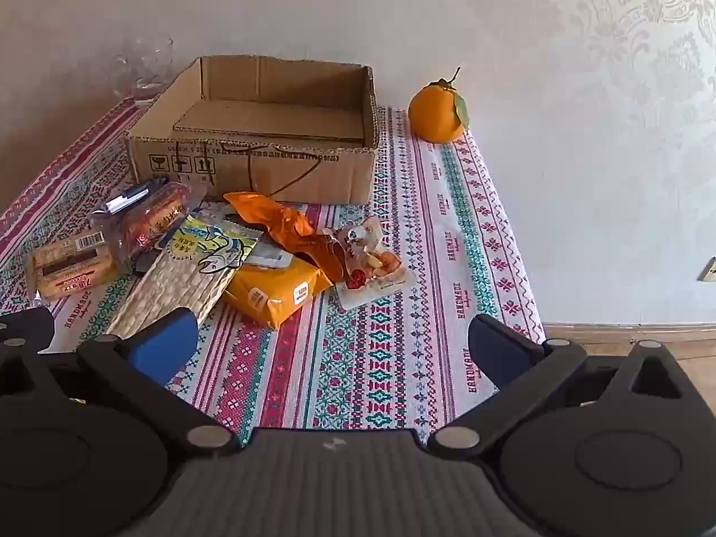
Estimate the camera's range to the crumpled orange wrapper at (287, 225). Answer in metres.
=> approx. 0.35 metres
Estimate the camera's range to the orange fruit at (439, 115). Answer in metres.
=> approx. 0.55 metres
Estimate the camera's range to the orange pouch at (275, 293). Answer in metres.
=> approx. 0.30 metres
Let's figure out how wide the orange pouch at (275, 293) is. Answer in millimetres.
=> approx. 44 millimetres
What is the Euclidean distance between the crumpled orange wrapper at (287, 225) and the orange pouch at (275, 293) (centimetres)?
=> approx. 7 centimetres
